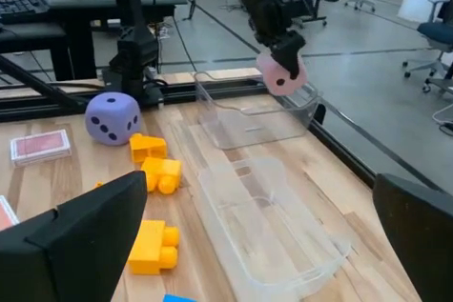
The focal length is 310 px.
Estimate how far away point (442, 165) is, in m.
2.23
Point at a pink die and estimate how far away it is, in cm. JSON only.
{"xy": [282, 86], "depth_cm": 60.9}
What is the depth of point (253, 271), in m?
0.42
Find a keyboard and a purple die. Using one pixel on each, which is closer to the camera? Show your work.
Keyboard: at (17, 6), depth: about 101.2 cm
Purple die: at (113, 115), depth: about 57.6 cm
Compare the depths: 57.6 < 101.2
Answer: purple die
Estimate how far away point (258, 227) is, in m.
0.48
